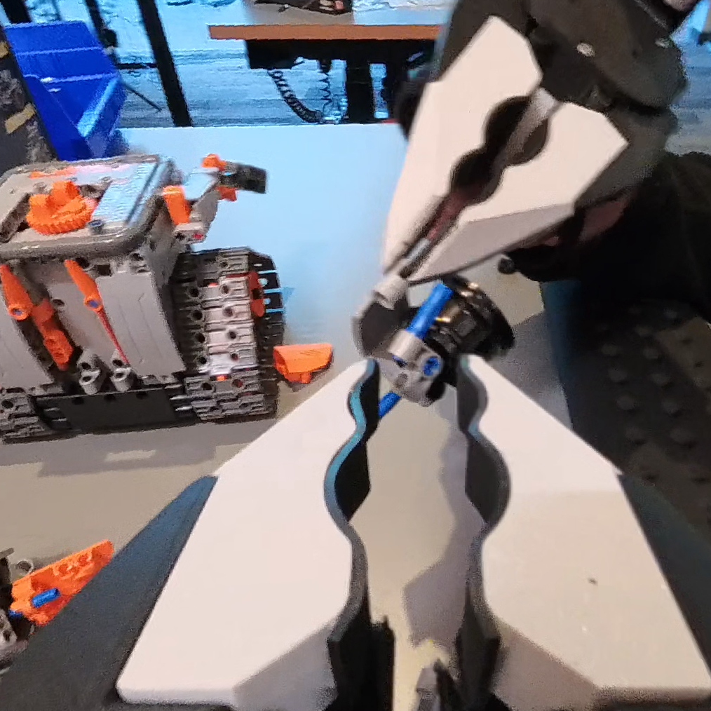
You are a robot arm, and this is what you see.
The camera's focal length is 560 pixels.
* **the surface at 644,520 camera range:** 78 mm
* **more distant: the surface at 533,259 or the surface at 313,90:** the surface at 313,90
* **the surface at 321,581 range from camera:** 73 mm
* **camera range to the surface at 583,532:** 77 mm
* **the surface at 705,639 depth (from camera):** 59 mm
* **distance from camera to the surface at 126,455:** 321 mm
